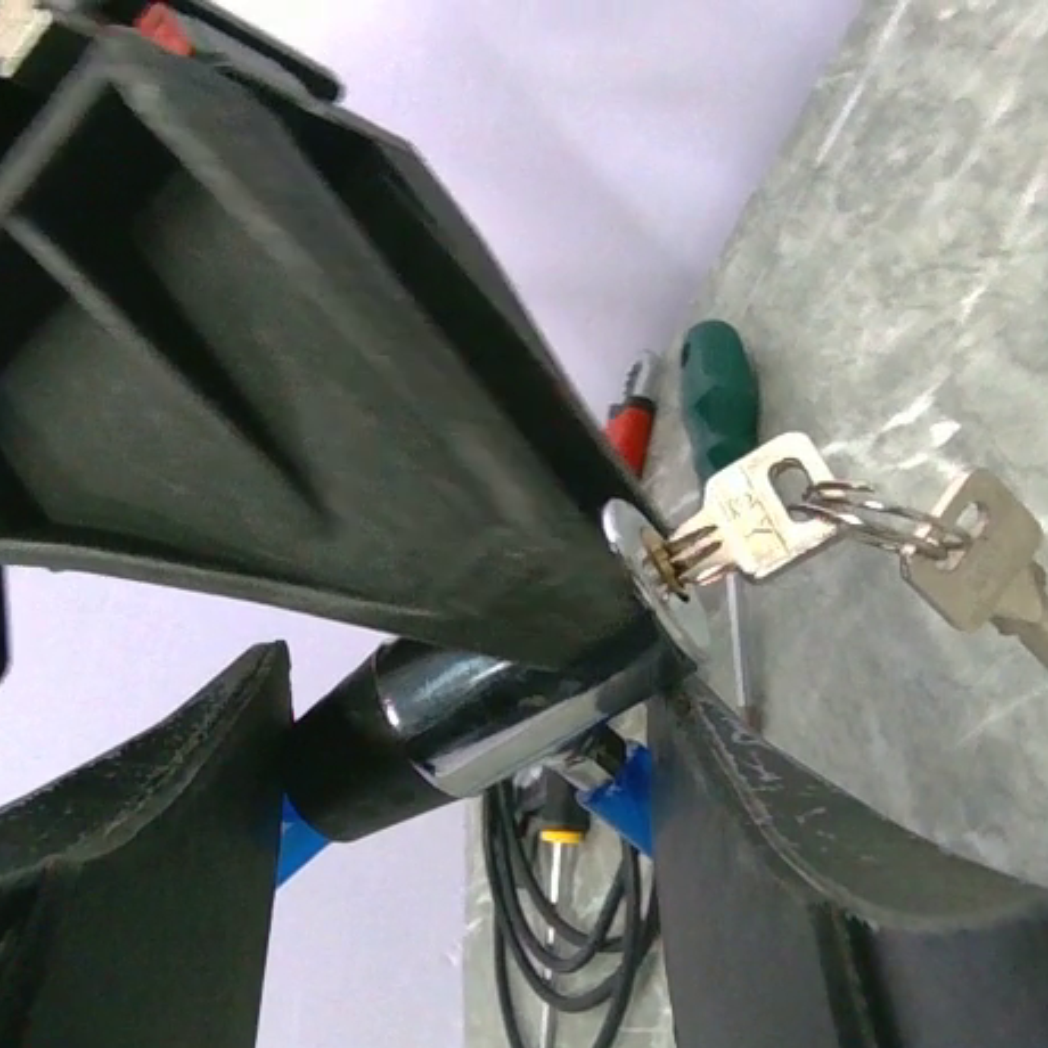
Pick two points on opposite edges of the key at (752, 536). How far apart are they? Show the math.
Actual span ≈ 1.5 cm
Edges: (720, 472), (771, 574)
Span in the image = sqrt((771 - 720)^2 + (574 - 472)^2) = 114 px
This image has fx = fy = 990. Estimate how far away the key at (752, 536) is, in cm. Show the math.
Depth = focal length * actual span / span in the image = 990 * 1.5 / 114 = 13.0 cm
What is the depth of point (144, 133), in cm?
10.9
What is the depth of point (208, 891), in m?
0.10
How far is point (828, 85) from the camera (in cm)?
37.5
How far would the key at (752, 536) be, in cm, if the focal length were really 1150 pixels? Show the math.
Depth = focal length * actual span / span in the image = 1150 * 1.5 / 114 = 15.1 cm
